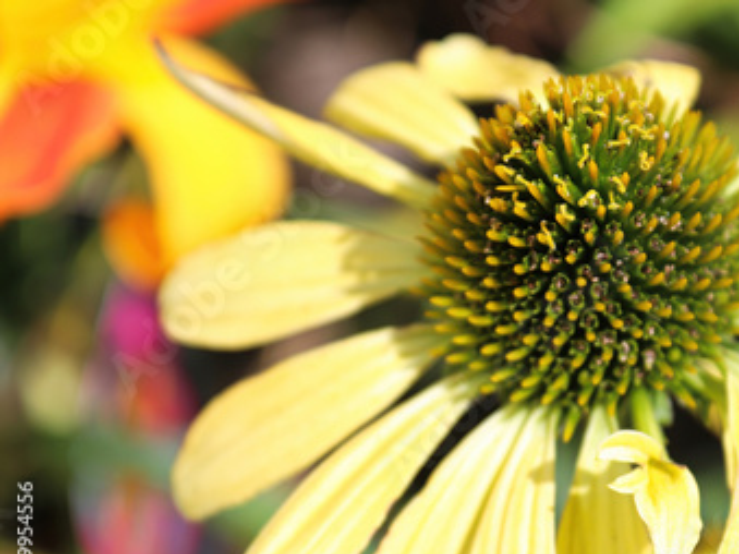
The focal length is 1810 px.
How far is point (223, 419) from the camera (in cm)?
18.8
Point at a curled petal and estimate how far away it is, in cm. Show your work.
Pixel: (659, 494)
Endpoints: (624, 432), (689, 552)
Size in pixels = sqrt((689 - 624)^2 + (552 - 432)^2) = 136 px
Real size: about 1.2 cm
Depth = focal length * real size / size in pixels = 1810 * 1.2 / 136 = 16.0 cm
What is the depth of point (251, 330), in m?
0.195
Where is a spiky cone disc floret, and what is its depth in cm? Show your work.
Pixel: (589, 247)
Endpoints: (471, 369), (711, 125)
Size in pixels = sqrt((711 - 471)^2 + (369 - 125)^2) = 342 px
Real size: about 3.4 cm
Depth = focal length * real size / size in pixels = 1810 * 3.4 / 342 = 18.0 cm
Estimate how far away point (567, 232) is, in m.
0.177
